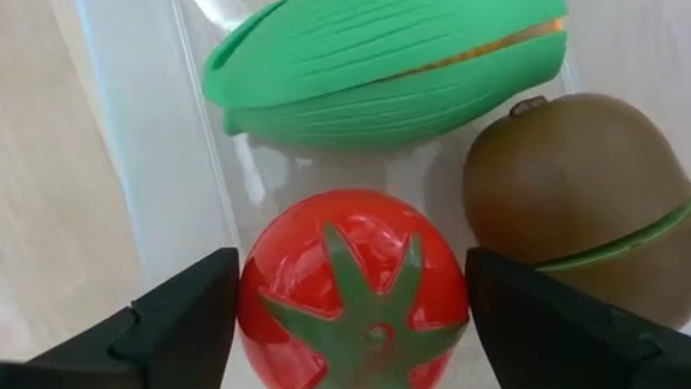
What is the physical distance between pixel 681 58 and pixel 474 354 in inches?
4.48

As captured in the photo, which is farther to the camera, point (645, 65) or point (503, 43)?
point (645, 65)

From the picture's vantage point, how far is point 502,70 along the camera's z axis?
0.104 metres

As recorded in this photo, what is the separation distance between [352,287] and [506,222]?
0.040m

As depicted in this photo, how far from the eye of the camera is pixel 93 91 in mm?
145

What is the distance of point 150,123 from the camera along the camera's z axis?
0.476 feet

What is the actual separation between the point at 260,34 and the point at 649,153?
0.300 ft

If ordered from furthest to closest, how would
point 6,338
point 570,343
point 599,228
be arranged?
point 6,338, point 599,228, point 570,343

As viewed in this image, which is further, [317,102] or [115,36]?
[115,36]

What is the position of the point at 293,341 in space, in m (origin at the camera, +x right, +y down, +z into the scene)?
(-0.011, 0.030, 0.094)

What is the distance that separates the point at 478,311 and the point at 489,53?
57 mm

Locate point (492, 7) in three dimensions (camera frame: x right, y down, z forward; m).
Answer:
(0.032, -0.041, 0.101)

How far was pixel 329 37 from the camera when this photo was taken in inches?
3.97

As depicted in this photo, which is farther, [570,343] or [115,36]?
[115,36]

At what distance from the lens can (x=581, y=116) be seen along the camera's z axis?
4.04 inches

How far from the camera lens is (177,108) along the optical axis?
0.477 feet

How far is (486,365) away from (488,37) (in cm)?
10.0

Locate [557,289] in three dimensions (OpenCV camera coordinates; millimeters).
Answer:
(38, 17, 85)

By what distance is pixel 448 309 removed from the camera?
0.324 ft

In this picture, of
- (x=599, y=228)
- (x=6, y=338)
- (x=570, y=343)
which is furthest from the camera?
(x=6, y=338)

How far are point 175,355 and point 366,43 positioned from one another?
0.072 meters

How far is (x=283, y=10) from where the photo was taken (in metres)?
0.109

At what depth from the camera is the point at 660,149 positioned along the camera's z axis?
0.343 feet
